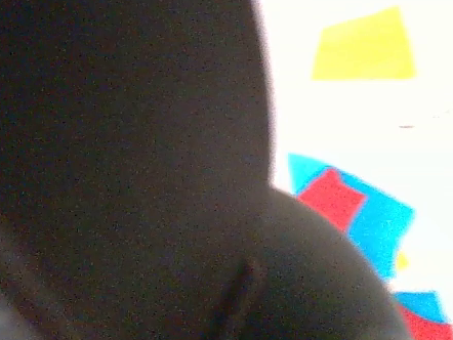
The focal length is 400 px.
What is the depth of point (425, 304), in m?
0.196
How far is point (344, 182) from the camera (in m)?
0.237
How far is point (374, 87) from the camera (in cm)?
24.4
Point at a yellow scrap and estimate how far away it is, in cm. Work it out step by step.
Position in the image: (364, 45)
Edge pixels: (318, 44), (410, 42)
Apparent size = √((410 − 318)² + (44 − 42)²) = 92 px
True size ≈ 5.6 cm
Distance = focal length × true size / apparent size = 400 × 5.6 / 92 = 24.3 cm
